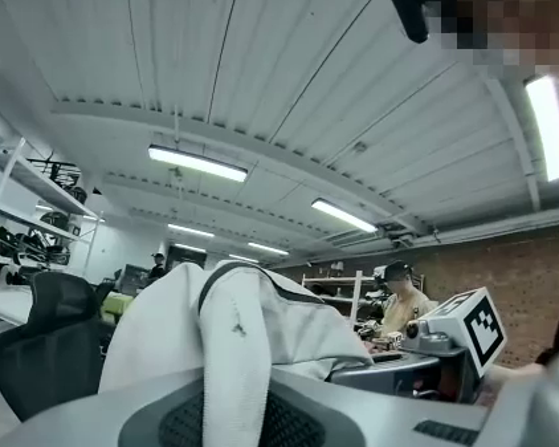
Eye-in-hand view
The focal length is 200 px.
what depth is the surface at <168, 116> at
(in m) About 2.02 meters
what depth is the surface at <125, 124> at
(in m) About 1.85 meters
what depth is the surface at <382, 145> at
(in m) About 2.26 meters
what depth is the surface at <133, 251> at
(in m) About 4.88 meters
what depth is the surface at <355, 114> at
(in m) About 1.96 meters
